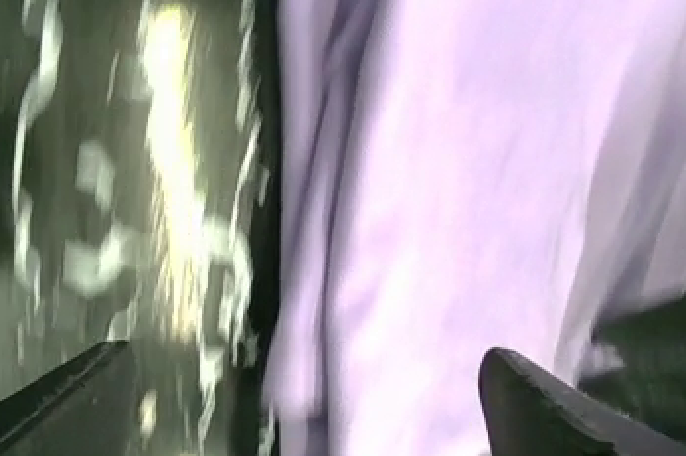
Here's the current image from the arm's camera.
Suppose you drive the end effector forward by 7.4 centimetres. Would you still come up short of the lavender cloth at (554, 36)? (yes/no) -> Yes
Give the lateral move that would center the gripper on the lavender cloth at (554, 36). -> 71 millimetres right
